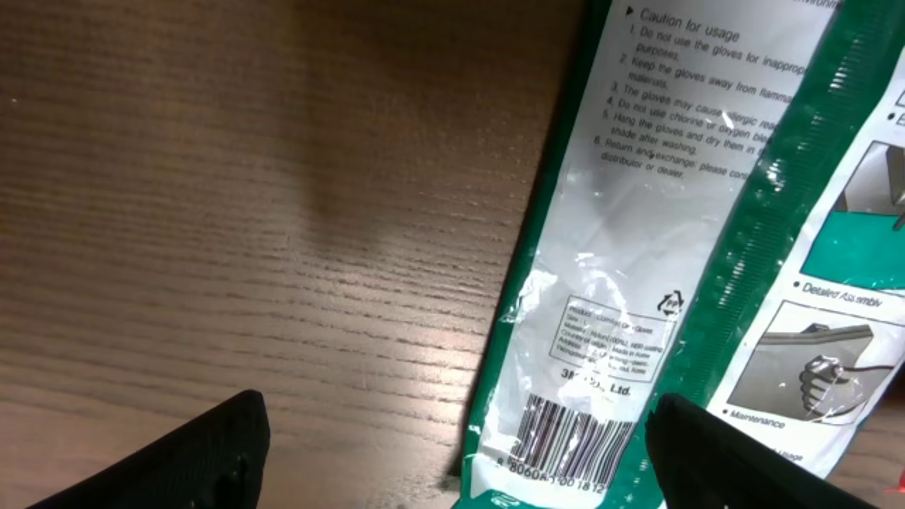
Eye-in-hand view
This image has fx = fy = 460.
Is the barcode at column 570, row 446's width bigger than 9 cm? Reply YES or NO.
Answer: NO
